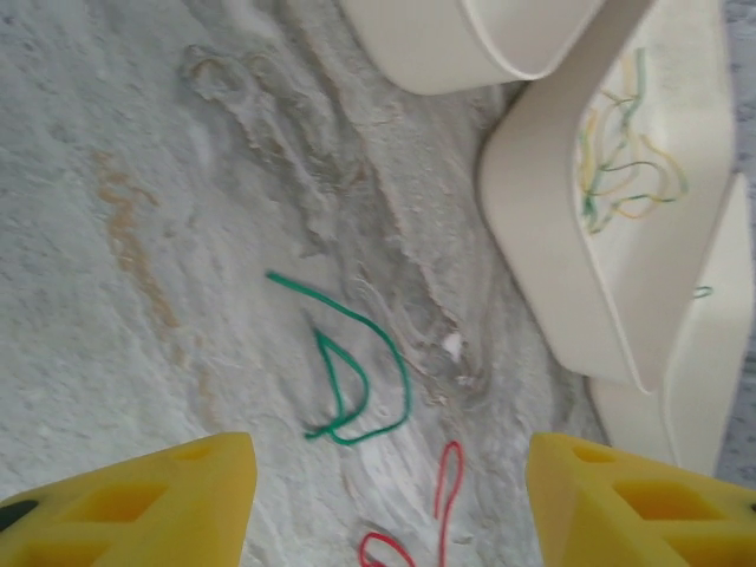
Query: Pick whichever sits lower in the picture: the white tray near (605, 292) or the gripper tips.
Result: The gripper tips
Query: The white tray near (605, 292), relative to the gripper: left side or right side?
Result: Right
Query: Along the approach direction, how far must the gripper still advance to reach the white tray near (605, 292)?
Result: Approx. 7.7in
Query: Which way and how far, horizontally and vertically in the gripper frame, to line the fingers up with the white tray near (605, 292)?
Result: Right: 5.4in and down: 2.3in
